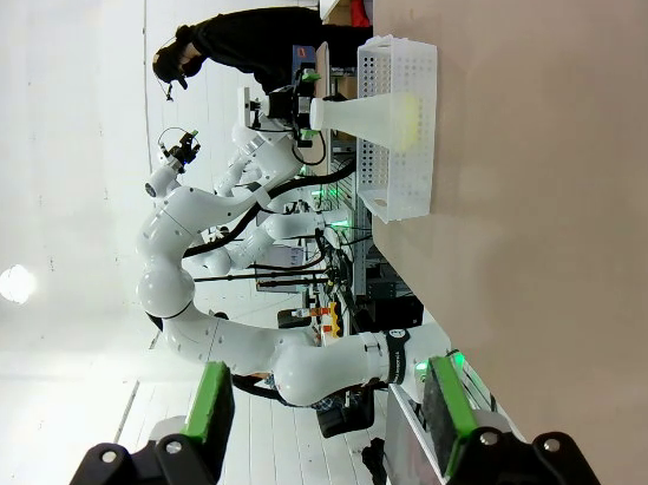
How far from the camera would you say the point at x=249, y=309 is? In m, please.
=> ~4.27 metres.
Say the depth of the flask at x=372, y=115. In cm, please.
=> ~64 centimetres.
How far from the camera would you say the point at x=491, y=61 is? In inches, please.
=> ~17 inches.
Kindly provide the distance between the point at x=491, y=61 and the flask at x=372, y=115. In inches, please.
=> ~9 inches.
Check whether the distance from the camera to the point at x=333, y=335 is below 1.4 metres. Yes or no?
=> No.
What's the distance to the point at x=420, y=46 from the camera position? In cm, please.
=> ~56 centimetres.
